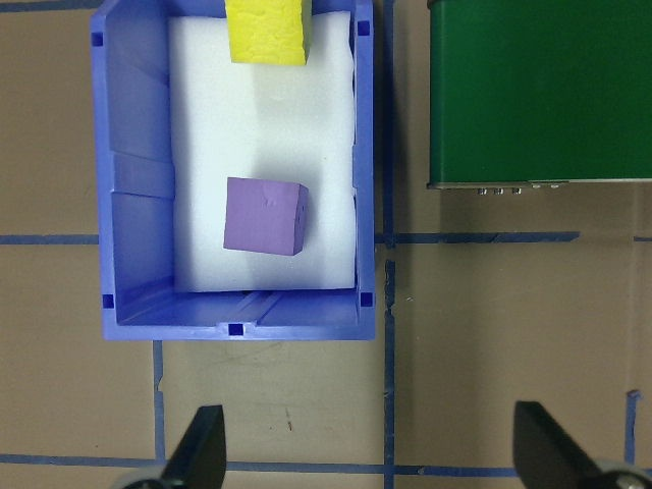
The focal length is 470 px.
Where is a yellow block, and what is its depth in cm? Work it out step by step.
Pixel: (267, 33)
Edge pixels: (228, 33), (310, 33)
Apparent size = 310 - 228 = 82 px
Physical size ≈ 6.5 cm
Depth = focal length × physical size / apparent size = 470 × 6.5 / 82 = 37.3 cm
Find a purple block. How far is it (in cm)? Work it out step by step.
Pixel: (265, 215)
Edge pixels: (226, 213), (305, 220)
Apparent size = √((305 - 226)² + (220 - 213)²) = 79 px
Physical size ≈ 6.9 cm
Depth = focal length × physical size / apparent size = 470 × 6.9 / 79 = 41.1 cm
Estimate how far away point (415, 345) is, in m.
0.47
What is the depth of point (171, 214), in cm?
42.5
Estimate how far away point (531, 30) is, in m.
0.38
